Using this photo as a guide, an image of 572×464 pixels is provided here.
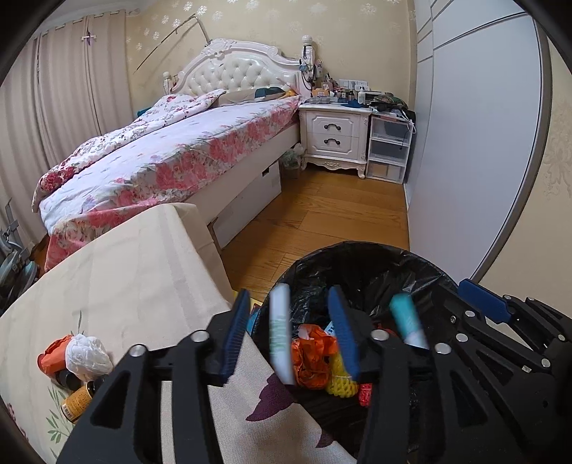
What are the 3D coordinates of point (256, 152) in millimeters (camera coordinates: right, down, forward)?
(-174, -473, 1116)

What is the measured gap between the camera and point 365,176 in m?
1.64

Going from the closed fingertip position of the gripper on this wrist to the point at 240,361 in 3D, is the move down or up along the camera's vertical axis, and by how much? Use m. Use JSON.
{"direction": "down", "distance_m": 0.047}

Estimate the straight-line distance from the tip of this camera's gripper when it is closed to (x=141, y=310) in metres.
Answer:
0.14

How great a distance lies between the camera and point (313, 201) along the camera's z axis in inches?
55.74

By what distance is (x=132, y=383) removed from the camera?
45 millimetres

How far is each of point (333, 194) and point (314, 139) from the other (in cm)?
47.9

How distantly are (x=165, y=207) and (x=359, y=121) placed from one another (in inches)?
58.84

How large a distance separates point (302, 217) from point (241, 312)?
1209 mm

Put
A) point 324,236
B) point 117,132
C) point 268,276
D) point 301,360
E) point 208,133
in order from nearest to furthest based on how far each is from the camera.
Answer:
point 301,360 → point 208,133 → point 268,276 → point 324,236 → point 117,132

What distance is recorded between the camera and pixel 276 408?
0.10 meters

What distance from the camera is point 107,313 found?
0.506ft

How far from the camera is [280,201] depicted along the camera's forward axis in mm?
1435

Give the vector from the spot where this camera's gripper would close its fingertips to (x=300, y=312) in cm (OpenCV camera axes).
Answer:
(1.4, 5.9, 13.9)

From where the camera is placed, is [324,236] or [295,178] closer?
[324,236]

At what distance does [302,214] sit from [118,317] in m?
1.21

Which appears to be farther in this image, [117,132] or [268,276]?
[117,132]

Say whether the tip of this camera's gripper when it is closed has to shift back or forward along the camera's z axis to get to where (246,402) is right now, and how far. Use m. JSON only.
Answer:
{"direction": "back", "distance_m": 0.023}

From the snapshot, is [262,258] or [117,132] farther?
[117,132]

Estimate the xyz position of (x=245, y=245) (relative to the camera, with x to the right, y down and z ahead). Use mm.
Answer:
(-233, 32, 1148)

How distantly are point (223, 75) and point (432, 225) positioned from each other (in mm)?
2237

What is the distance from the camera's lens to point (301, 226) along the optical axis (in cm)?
123.2

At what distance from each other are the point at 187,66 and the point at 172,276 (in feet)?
8.99

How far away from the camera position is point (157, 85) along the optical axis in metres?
1.98

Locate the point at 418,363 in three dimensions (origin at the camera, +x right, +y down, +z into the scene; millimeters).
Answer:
(48, 46, 61)

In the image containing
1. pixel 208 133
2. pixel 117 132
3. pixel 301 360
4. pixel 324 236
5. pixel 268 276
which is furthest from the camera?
pixel 117 132

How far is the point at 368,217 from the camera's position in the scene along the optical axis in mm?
1274
